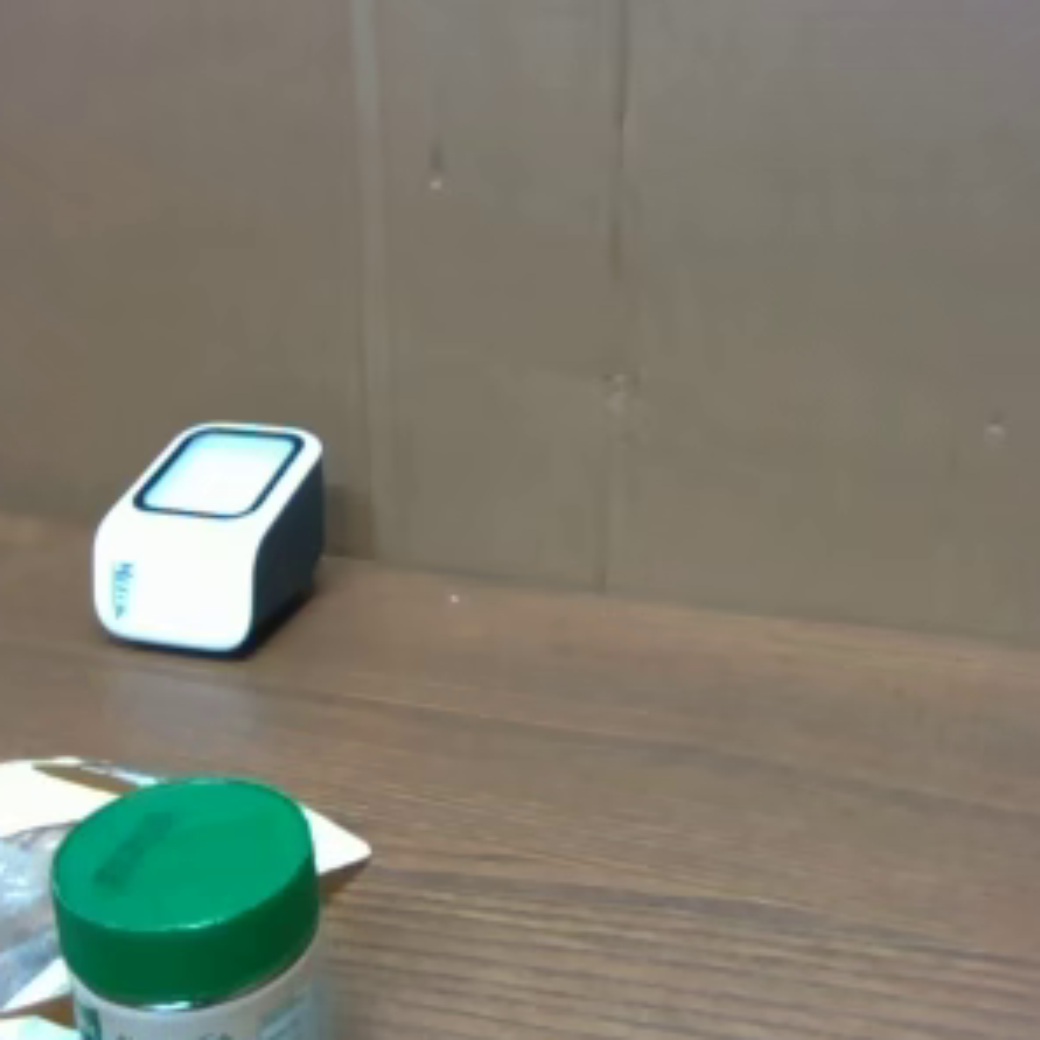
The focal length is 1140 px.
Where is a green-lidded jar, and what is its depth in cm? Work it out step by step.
Location: (190, 905)
Endpoints: (74, 992), (320, 953)
Apparent size = √((320 - 74)² + (992 - 953)²) = 249 px
Physical size ≈ 6.0 cm
Distance from the camera = focal length · physical size / apparent size = 1140 · 6.0 / 249 = 27.5 cm
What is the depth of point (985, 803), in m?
0.464
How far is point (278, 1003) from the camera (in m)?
0.287
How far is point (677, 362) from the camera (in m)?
0.597
